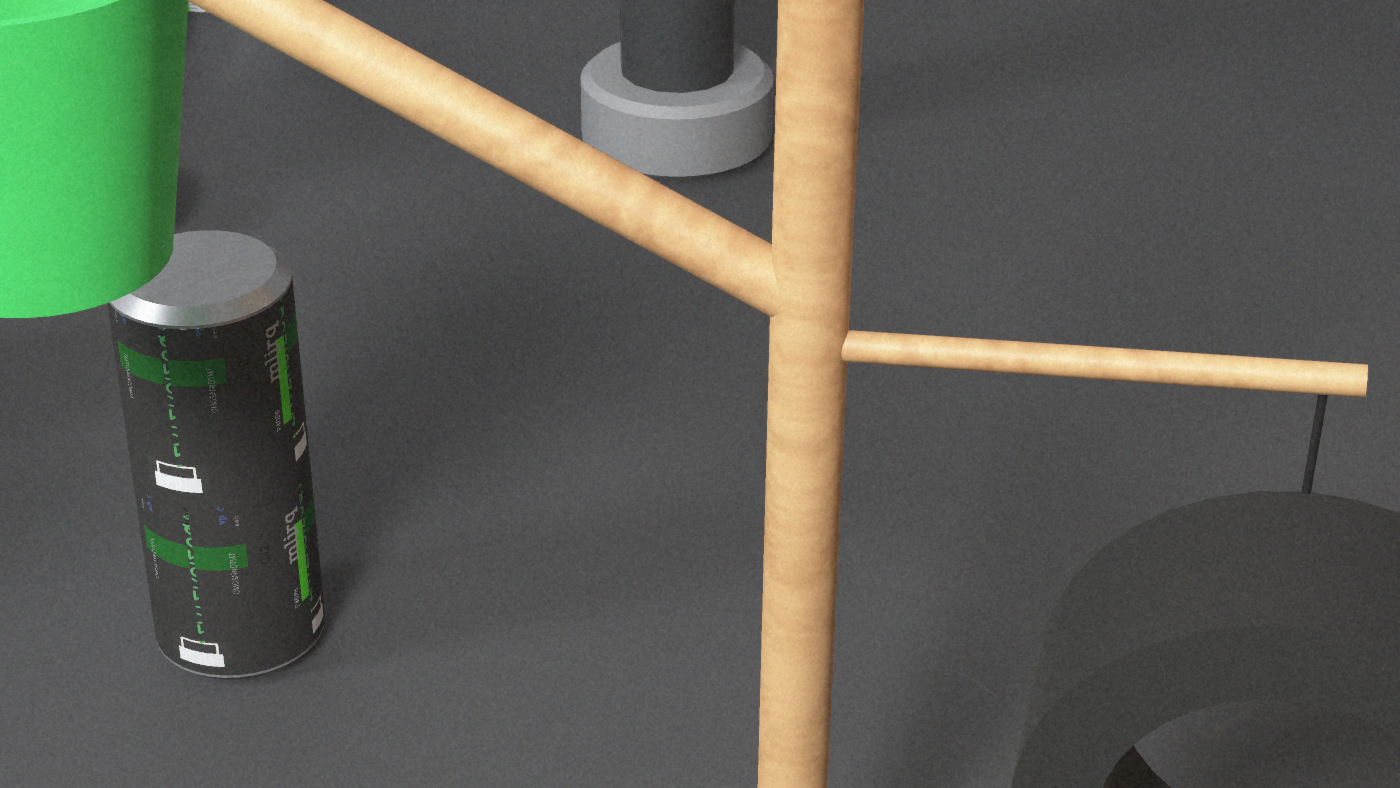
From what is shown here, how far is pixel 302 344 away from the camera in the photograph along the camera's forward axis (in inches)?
35.96

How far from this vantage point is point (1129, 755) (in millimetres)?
546

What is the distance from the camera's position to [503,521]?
816 millimetres

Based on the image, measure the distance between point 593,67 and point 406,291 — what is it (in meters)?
0.157

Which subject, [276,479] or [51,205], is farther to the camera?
[276,479]

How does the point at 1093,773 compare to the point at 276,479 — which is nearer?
the point at 1093,773

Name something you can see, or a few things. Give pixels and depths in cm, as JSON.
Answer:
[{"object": "can", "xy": [221, 456], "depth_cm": 69.5}]

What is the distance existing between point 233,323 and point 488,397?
216mm

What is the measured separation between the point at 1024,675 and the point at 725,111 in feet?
1.152

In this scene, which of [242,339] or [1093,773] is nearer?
[1093,773]

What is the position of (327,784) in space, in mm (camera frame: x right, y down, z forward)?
(-109, 115, 703)

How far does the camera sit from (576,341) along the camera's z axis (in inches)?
36.09

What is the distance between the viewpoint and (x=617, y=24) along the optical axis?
46.09 inches

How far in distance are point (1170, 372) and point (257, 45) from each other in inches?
29.16

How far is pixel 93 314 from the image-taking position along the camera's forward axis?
931mm

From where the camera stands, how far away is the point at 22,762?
71.0cm

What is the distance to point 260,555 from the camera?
717 millimetres

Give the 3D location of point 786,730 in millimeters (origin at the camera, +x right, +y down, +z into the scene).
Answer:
(20, 79, 560)
